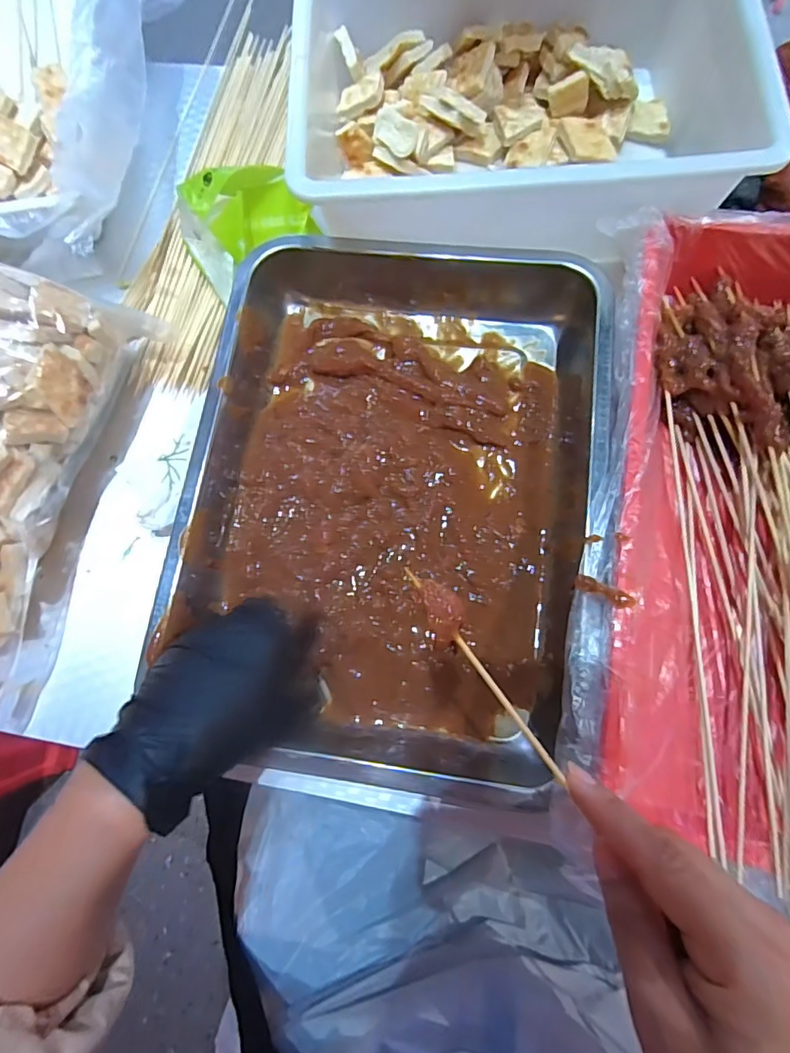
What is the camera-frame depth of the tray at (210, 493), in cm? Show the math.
Edge pixels: (435, 248), (337, 774)
Real size across the view ≈ 35.9 cm
Size in pixels = √((435 - 337)² + (774 - 248)²) = 535 px
Focal length ≈ 510 px
Distance = focal length × real size / size in pixels = 510 × 35.9 / 535 = 34.2 cm
